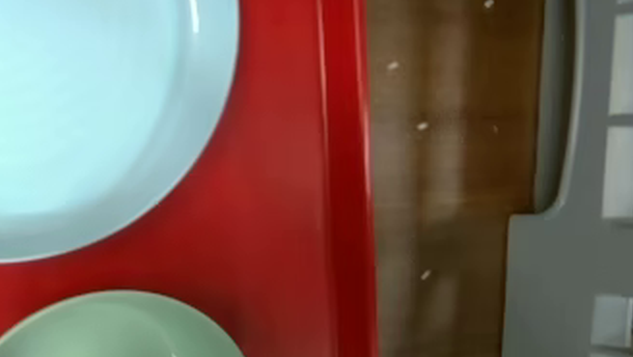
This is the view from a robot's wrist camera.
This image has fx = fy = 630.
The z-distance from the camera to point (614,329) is 33.5 cm.
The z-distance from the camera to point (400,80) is 33.4 cm.
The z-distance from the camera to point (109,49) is 24.9 cm.
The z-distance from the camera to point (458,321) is 36.3 cm.
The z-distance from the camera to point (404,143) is 33.7 cm.
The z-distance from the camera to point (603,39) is 33.7 cm.
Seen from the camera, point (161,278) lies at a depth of 26.6 cm.
